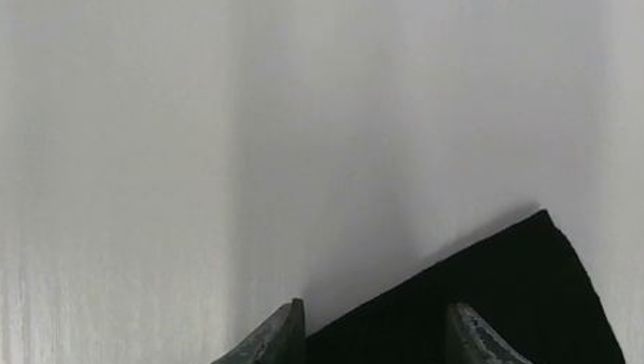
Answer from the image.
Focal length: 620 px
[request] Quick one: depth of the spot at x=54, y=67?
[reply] 14.9 centimeters
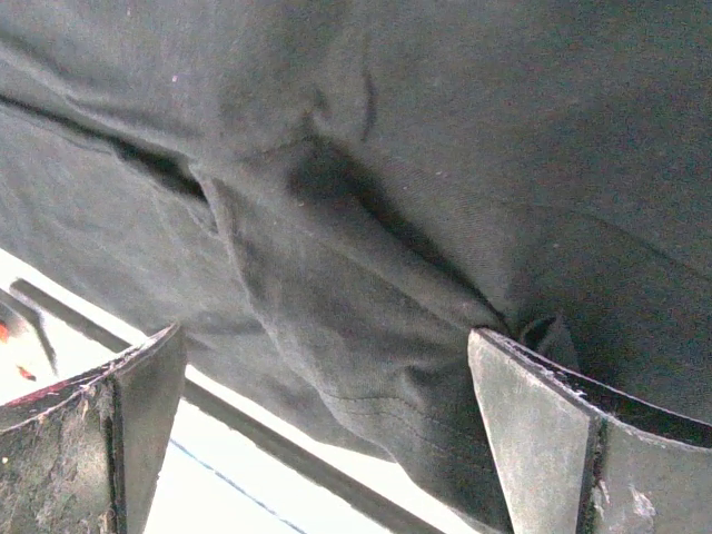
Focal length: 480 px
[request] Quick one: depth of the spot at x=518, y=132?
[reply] 12.7 centimeters
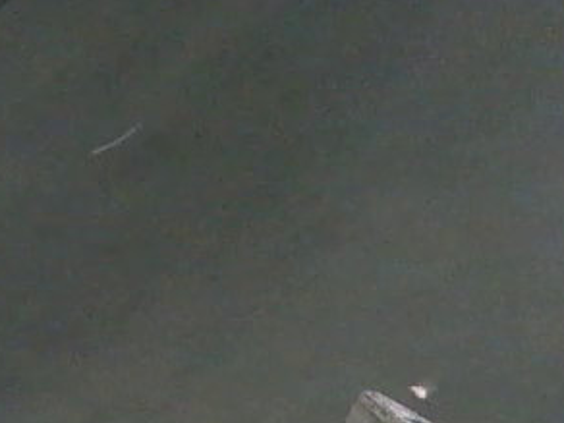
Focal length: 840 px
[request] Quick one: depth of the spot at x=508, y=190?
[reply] 26.2 centimeters
